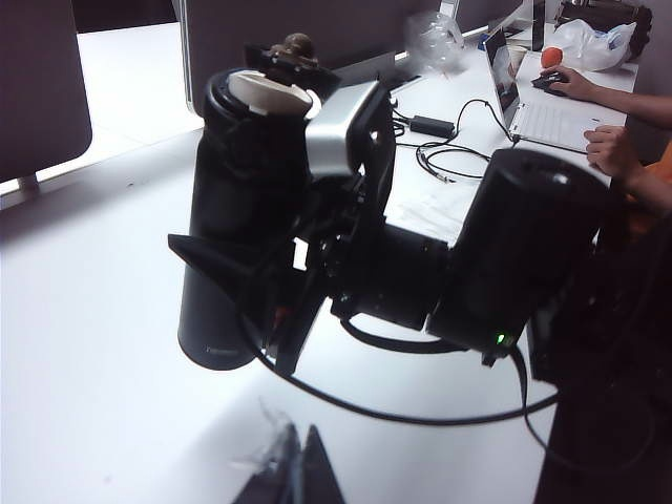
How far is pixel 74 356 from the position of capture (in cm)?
42.5

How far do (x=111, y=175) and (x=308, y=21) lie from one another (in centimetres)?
55.1

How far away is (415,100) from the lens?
120.5 cm

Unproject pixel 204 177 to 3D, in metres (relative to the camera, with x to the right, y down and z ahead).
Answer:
(-0.074, -0.040, 0.251)

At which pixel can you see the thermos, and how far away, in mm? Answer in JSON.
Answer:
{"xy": [233, 209], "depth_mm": 253}

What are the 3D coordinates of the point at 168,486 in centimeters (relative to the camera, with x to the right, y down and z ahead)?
(-12.5, 16.5, 33.9)

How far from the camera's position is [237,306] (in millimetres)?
253

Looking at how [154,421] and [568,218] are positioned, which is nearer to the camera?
[568,218]

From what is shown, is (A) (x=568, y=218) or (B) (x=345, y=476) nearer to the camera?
(A) (x=568, y=218)

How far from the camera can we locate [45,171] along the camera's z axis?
68.7cm

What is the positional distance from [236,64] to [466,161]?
46.5 cm

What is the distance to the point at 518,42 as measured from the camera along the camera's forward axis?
1.901m

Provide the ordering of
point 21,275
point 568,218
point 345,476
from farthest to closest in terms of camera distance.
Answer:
point 21,275 > point 345,476 > point 568,218

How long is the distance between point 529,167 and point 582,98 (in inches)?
53.23

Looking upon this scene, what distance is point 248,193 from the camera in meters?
0.247

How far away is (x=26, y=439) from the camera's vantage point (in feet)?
1.168

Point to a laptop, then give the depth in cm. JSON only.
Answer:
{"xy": [536, 105], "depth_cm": 127.7}

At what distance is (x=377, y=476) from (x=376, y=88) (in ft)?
0.922

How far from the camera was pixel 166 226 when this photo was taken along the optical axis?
61.0 cm
